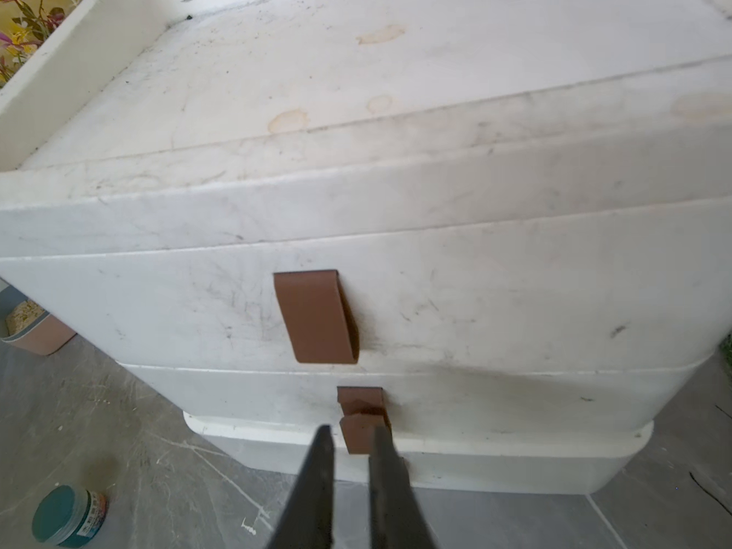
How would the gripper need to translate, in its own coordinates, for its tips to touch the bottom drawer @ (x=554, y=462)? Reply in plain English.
10.6cm right, 9.4cm down and 5.8cm forward in the hand's frame.

